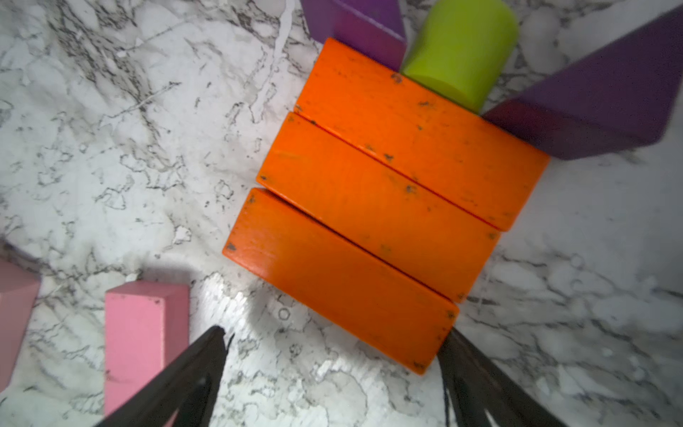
So if I just push forward from here, do I pass within 50 millimetres of the lime-green stub at pixel (462, 48)? (yes/no)
no
So if I just push forward from here, do I pass within 50 millimetres of the pink bar at pixel (140, 333)? (yes/no)
no
tcp to the lime-green stub at pixel (462, 48) along the approach axis, how far
Answer in mm.
The lime-green stub at pixel (462, 48): 34 millimetres.
